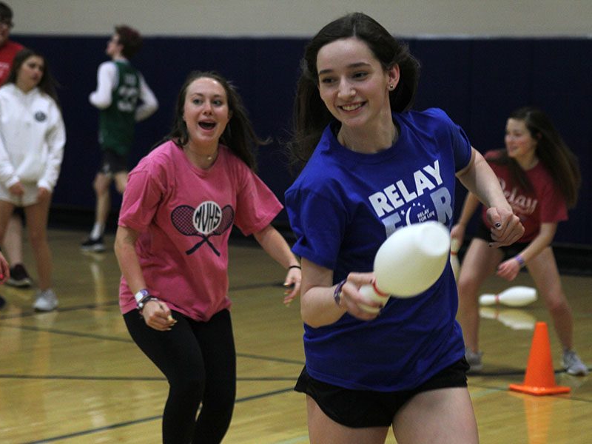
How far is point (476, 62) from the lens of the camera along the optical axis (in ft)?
58.4

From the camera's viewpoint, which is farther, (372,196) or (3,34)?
(3,34)

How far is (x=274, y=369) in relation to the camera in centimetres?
1081

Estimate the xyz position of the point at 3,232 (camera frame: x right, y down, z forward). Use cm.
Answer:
(-234, 9, 1386)

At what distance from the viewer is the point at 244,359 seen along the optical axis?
11297mm

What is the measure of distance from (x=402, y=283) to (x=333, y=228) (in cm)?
74

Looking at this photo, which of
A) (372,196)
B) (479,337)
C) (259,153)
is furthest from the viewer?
(259,153)

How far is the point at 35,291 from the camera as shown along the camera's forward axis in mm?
15389

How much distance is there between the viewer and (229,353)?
712 centimetres

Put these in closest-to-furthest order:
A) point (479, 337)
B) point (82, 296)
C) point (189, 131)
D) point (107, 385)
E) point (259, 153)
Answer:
point (189, 131) < point (107, 385) < point (479, 337) < point (82, 296) < point (259, 153)

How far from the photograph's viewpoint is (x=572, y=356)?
1064cm

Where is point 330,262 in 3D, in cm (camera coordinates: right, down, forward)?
(9, 11, 468)

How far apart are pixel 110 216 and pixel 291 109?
3.69 metres

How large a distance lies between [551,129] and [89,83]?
12466 millimetres

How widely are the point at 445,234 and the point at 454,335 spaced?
1231 mm

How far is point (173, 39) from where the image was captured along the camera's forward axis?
21115mm

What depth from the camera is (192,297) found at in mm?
7051

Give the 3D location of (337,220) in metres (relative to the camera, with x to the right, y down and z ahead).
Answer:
(0.11, -0.01, 4.70)

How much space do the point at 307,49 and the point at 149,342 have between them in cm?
231

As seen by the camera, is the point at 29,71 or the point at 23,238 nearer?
the point at 29,71

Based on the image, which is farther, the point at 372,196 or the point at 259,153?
the point at 259,153

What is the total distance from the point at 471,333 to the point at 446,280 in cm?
564

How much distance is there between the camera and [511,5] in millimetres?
17495
